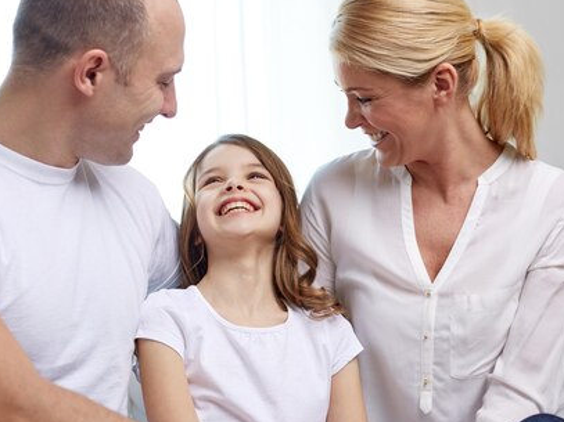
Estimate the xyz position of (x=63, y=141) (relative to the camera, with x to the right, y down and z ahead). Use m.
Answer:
(-0.31, -0.10, 1.67)

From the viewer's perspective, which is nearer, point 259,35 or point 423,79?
point 423,79

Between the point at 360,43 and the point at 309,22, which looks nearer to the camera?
the point at 360,43

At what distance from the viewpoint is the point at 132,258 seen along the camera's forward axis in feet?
5.75

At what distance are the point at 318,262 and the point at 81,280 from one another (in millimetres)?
482

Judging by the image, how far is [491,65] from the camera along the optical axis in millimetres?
1964

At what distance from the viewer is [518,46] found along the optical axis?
195 cm

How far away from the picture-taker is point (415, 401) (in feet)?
6.20

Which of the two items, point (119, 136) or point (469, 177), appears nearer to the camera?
point (119, 136)

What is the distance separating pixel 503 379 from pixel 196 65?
1.38 meters

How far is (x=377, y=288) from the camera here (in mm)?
1921

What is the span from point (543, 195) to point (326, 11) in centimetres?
127

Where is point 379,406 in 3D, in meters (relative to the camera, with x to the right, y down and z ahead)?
(0.16, 0.32, 1.94)

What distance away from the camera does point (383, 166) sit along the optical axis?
199cm

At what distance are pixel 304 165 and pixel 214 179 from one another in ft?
3.57

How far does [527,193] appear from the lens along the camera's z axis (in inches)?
76.5

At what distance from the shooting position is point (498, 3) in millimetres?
3211

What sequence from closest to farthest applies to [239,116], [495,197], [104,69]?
[104,69] < [495,197] < [239,116]

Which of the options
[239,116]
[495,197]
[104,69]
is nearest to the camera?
[104,69]

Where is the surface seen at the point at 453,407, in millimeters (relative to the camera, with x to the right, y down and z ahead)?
(270, 310, 1886)

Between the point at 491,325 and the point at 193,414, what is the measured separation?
1.64ft

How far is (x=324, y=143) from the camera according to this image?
3.04 metres

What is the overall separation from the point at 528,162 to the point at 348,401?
1.64 ft
